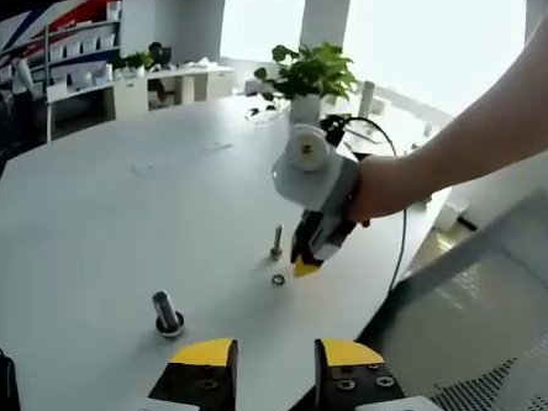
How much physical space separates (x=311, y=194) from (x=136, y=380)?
27.6cm

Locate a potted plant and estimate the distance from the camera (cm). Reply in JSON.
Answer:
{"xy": [306, 74], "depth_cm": 92.2}

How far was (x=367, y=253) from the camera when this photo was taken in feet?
1.396

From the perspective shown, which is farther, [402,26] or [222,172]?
[402,26]

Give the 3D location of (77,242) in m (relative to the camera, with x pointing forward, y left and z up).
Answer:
(0.362, 0.346, -0.058)

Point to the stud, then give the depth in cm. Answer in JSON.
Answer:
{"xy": [277, 241], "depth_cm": 38.7}

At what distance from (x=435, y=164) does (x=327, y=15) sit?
2.970 metres

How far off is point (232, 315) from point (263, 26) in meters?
4.049

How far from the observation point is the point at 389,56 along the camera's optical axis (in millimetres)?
2270

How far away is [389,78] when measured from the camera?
2387 millimetres

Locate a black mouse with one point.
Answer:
(0, 391)

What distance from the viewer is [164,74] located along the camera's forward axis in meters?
2.703

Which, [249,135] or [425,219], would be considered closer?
[425,219]

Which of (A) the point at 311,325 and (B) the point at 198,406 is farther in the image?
(A) the point at 311,325

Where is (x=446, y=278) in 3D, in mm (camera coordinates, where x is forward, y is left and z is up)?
(303, -246, -98)

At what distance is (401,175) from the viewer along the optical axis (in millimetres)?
235

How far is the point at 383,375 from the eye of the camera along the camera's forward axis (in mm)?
73

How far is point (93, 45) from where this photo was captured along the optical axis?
3.360 m

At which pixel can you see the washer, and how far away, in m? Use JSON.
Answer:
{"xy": [279, 280], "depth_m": 0.358}

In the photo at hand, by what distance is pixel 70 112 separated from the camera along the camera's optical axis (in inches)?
133.31

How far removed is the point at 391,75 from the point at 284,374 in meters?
2.919
